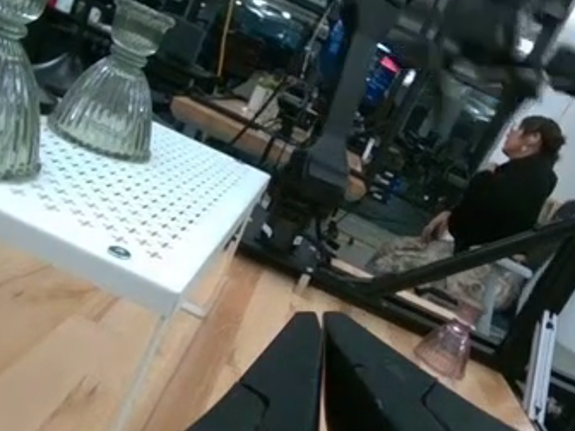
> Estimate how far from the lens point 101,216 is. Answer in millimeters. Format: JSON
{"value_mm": 256}
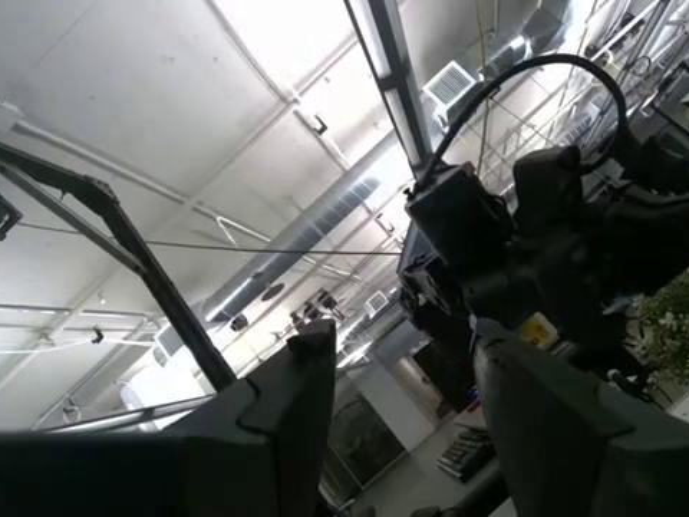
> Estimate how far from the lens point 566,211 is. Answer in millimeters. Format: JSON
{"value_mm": 311}
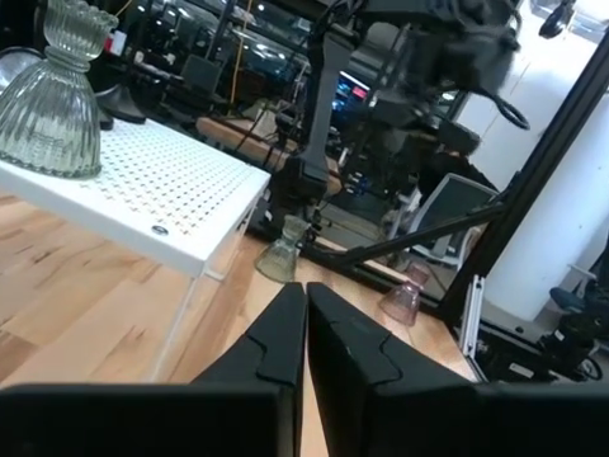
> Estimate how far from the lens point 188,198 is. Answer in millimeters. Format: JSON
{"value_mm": 293}
